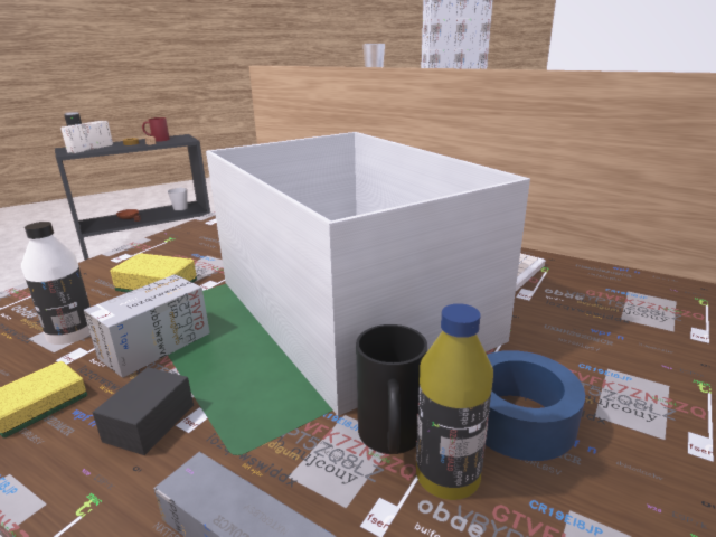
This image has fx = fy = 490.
Tell which is farther away: the mug at 391,380 or pixel 320,148.
Answer:
pixel 320,148
For the bottle at 55,285 and pixel 467,498, how much farther from the camera is the first, in cm? Number only.
Answer:
20.0
How far away does the box at 143,411 sit from the point where this was shot, in cm? Number only.
Answer:
48.5
Work out how far the mug at 391,380 is from the sponge at 150,271. In cm, please. Number only.
Answer:
50.6
What's the distance from my viewpoint to pixel 120,366, in cm? Number only.
Answer:
59.1
